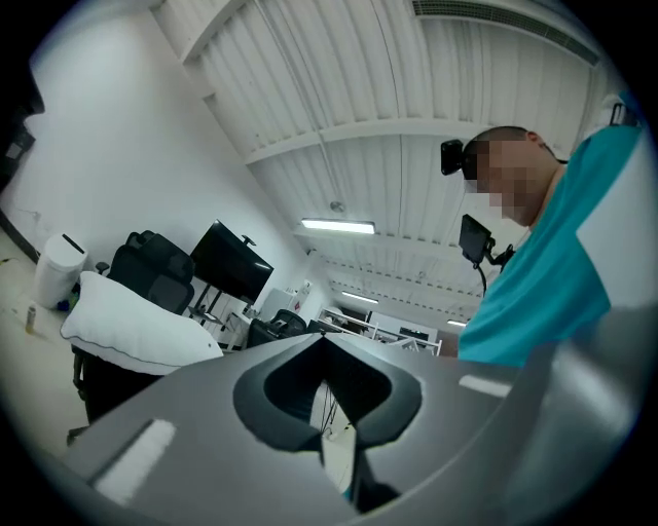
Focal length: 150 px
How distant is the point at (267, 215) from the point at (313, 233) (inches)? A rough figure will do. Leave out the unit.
36
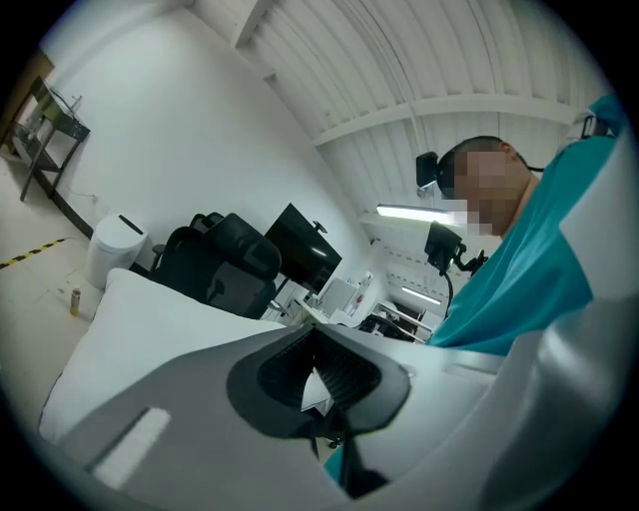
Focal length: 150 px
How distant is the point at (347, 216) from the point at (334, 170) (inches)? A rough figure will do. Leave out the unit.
34
